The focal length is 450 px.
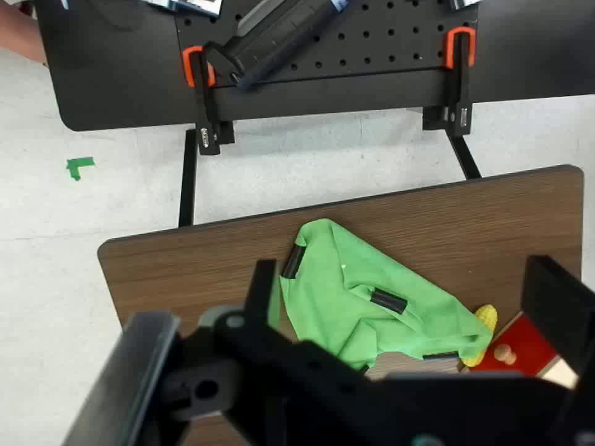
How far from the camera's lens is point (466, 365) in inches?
23.17

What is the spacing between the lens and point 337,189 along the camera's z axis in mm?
1299

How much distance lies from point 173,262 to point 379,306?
0.272 meters

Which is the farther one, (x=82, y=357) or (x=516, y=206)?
(x=82, y=357)

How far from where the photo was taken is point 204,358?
0.364 ft

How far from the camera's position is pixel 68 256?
1413mm

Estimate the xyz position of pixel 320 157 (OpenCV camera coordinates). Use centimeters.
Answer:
(6.5, -18.4, 127.8)

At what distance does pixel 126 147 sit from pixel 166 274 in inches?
32.08

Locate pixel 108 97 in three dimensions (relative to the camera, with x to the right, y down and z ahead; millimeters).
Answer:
(-202, -135, 504)

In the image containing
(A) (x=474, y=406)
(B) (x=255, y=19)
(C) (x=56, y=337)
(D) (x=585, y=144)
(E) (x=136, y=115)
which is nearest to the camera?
(A) (x=474, y=406)

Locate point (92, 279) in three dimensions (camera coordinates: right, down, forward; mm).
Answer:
(-626, 174, 1437)

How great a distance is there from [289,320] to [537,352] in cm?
31.3

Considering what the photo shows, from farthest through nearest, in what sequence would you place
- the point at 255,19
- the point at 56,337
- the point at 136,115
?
the point at 56,337, the point at 136,115, the point at 255,19

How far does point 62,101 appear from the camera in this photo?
508 millimetres

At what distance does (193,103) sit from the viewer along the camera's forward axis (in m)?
0.504

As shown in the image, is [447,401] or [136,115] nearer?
[447,401]

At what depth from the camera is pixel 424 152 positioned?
1.260 m

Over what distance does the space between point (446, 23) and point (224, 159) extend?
91.0 centimetres

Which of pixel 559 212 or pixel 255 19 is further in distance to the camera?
pixel 559 212

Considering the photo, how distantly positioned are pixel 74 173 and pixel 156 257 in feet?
2.872

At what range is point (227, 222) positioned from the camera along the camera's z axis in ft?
1.947

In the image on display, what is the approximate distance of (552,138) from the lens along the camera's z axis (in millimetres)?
1234

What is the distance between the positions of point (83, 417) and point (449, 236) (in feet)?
1.766
